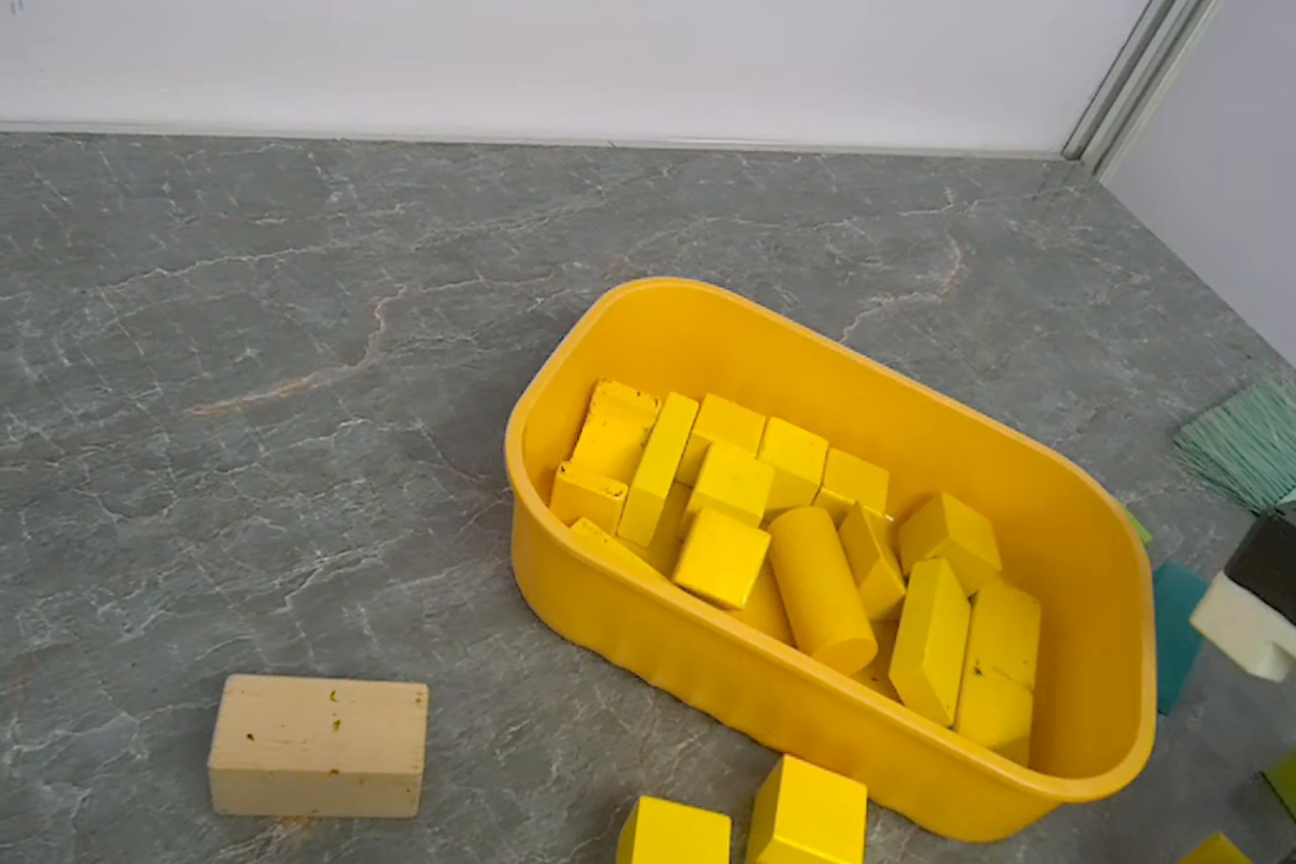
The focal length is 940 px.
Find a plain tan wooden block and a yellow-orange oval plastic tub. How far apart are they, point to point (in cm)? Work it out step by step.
Plain tan wooden block: pixel (320, 747), depth ≈ 27.4 cm
Yellow-orange oval plastic tub: pixel (670, 337), depth ≈ 41.8 cm
Difference in the image plane ≈ 17.0 cm
Depth difference = 41.8 - 27.4 = 14.4 cm
Total distance = √(difference in the image plane² + depth difference²) = √(17.0² + 14.4²) = 22.3 cm
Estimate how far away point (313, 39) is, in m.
0.51
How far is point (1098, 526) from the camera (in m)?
0.39
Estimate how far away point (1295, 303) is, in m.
0.68
